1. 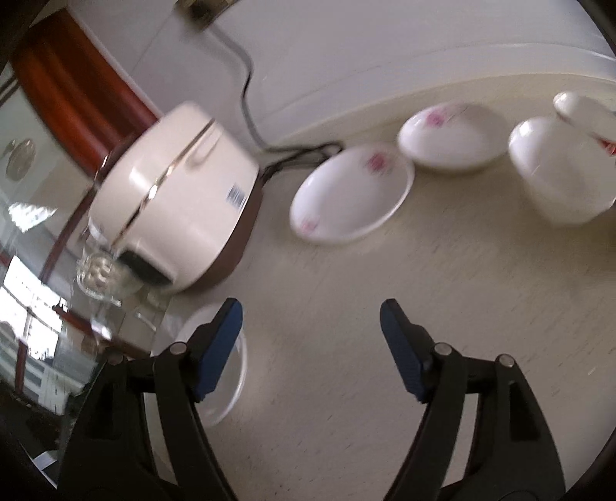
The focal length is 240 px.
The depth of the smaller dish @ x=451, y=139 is 0.245 meters.
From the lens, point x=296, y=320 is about 0.221 meters away.
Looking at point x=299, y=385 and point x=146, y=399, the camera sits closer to point x=299, y=385.
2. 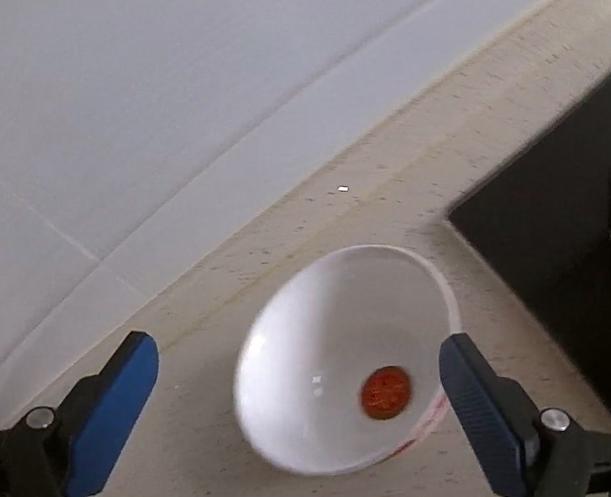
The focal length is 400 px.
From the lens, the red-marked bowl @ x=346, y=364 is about 0.211 meters away.
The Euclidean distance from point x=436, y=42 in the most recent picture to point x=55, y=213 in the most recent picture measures 0.322 meters.
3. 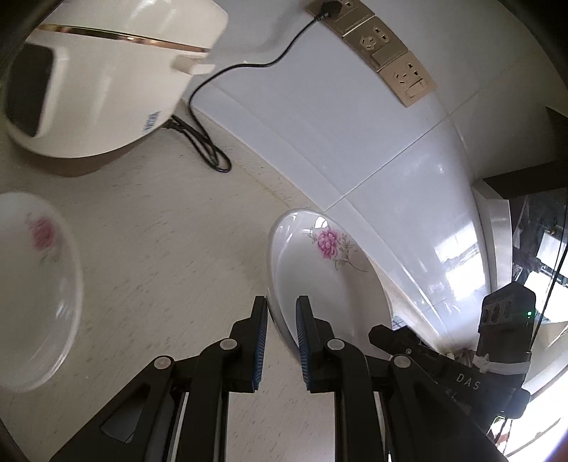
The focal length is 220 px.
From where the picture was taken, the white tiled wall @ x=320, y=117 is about 0.331 meters away.
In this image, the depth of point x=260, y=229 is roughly 0.326 meters.
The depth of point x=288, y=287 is 0.139 meters.
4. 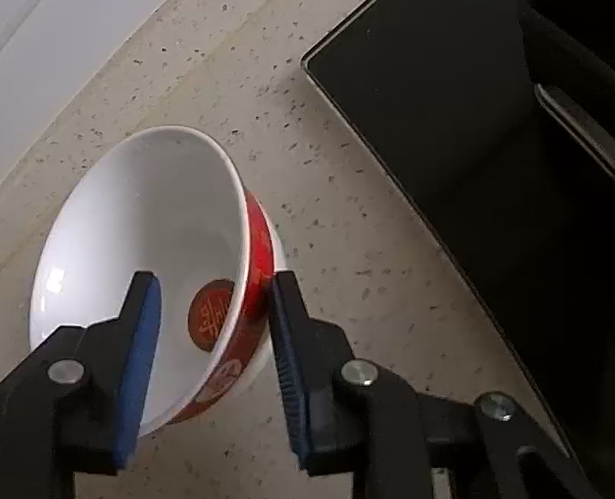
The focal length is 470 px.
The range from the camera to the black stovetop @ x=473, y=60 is 0.161 meters.
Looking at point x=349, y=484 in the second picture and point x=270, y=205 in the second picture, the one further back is point x=270, y=205 in the second picture.
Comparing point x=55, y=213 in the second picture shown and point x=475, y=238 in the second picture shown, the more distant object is point x=55, y=213 in the second picture shown.
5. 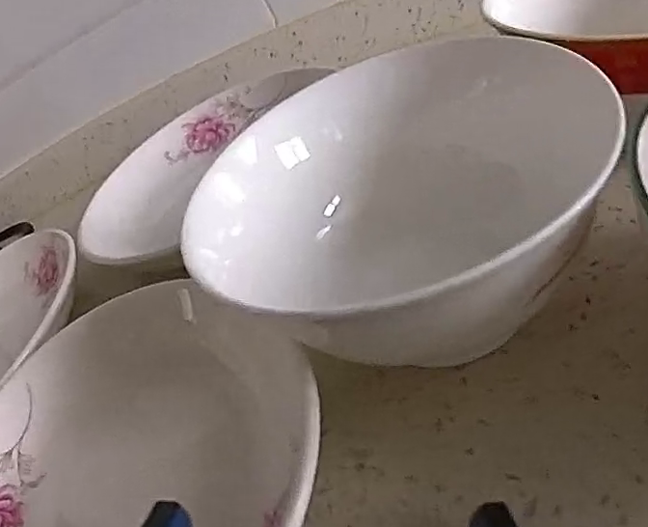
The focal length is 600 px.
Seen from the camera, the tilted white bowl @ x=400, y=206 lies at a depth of 0.183 meters.
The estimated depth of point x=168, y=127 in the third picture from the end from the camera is 0.275 meters.
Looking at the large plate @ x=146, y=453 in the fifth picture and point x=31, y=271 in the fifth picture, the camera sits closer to the large plate @ x=146, y=453 in the fifth picture.
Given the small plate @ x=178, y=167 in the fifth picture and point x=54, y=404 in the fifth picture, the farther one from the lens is the small plate @ x=178, y=167 in the fifth picture.
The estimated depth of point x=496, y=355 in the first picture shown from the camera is 0.113 meters.
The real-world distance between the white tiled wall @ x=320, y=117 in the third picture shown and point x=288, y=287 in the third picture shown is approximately 0.320 meters.
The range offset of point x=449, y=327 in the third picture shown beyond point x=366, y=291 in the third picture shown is 0.581 meters.
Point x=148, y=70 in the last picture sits 0.357 meters from the camera.
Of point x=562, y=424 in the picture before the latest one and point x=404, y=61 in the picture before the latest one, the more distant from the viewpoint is point x=404, y=61 in the picture before the latest one.
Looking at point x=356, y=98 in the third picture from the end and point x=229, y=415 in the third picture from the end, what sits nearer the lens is point x=229, y=415 in the third picture from the end.
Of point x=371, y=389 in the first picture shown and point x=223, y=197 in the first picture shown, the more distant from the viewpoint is point x=223, y=197 in the first picture shown.
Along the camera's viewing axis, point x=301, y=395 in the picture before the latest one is 0.083 meters out.
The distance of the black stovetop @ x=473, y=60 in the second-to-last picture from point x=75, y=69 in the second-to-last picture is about 0.222 meters.
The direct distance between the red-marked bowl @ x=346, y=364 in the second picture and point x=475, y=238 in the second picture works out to 0.099 meters.
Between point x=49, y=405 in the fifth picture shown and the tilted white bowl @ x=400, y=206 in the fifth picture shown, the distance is 0.137 meters.
